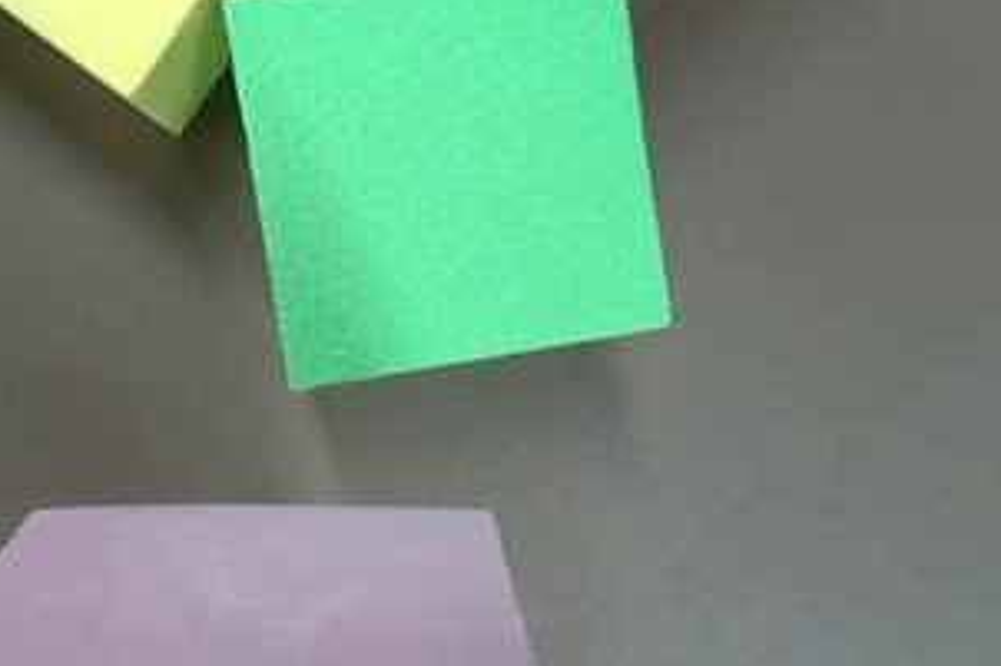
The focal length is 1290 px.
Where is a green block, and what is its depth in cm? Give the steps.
Location: (442, 107)
Edges: (258, 194), (640, 129)
Apparent span = √((640 − 258)² + (194 − 129)²) = 387 px
Real span ≈ 5.8 cm
Depth = focal length × real span ÷ apparent span = 1290 × 5.8 ÷ 387 = 19.3 cm
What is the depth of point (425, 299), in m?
0.196
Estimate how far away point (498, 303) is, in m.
0.196
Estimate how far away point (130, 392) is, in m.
0.259
